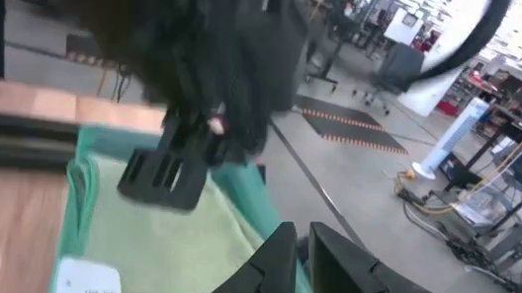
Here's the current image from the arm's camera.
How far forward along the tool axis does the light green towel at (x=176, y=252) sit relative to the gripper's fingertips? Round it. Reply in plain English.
The approach depth from the fingertips to the light green towel at (x=176, y=252) is about 18 centimeters.
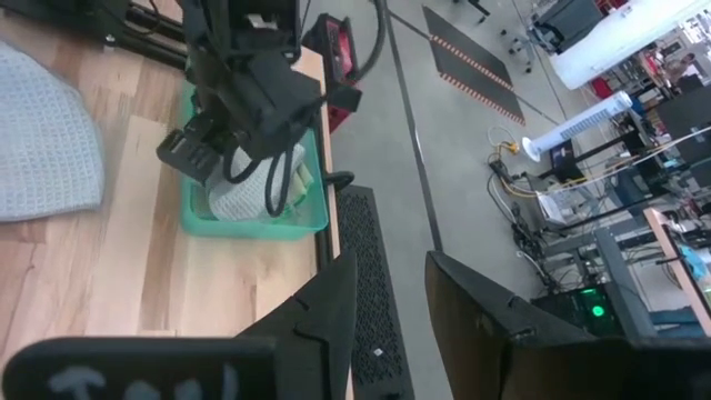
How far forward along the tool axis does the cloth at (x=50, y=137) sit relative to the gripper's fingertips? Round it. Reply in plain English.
The approach depth from the fingertips to the cloth at (x=50, y=137) is about 27 centimeters.
